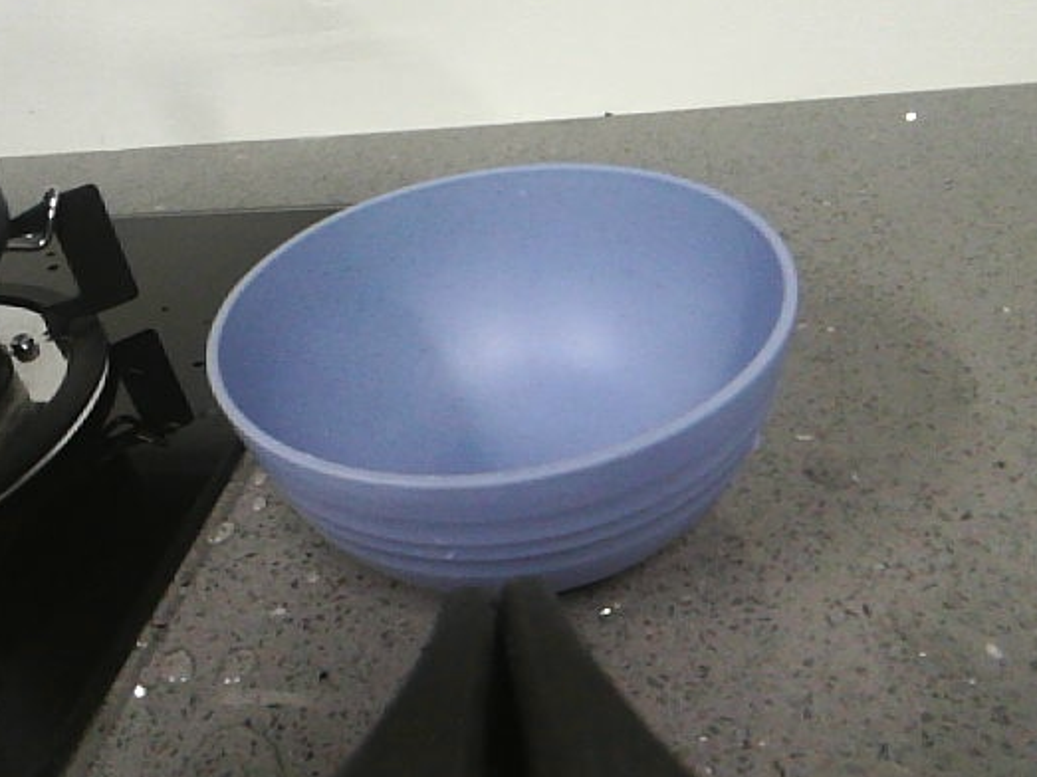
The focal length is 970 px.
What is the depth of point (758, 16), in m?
0.488
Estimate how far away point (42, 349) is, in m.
0.376
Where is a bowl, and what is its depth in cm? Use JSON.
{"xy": [510, 383], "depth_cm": 31.7}
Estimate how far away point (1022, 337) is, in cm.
32.3
